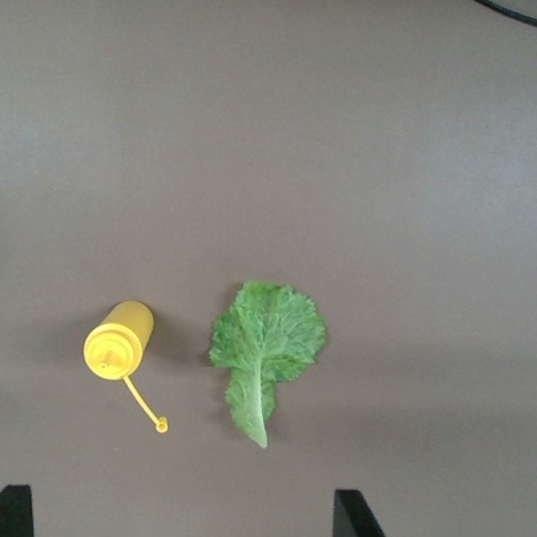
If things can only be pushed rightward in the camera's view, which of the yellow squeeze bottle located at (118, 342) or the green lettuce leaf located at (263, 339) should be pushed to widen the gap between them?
The green lettuce leaf.

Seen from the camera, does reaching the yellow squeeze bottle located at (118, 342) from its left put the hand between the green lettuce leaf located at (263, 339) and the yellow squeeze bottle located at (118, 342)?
No.

